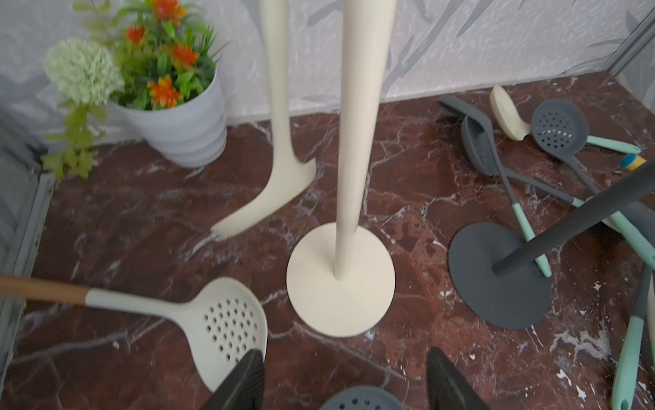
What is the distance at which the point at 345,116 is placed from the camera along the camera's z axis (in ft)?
0.465

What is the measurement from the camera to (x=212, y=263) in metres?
0.357

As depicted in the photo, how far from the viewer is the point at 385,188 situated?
0.422 m

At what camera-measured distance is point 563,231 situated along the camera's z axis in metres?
0.251

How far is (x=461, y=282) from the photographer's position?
345mm

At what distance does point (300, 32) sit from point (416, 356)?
45.3 cm

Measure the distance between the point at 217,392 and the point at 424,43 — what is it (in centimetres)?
56.0

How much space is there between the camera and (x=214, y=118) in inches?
14.84

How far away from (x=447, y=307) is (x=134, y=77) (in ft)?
1.482

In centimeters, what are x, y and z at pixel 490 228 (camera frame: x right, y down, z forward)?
(24.3, 3.3, 38.5)

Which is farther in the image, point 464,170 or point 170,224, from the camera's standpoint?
point 464,170

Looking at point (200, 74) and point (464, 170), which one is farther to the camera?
point (464, 170)

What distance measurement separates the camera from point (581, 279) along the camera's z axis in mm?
354

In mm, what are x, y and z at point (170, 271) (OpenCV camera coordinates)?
(-194, 77, 353)

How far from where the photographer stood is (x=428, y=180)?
0.431m

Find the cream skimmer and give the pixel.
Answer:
[273,94]

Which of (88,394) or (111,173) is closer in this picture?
(88,394)

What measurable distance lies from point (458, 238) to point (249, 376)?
14.31 inches
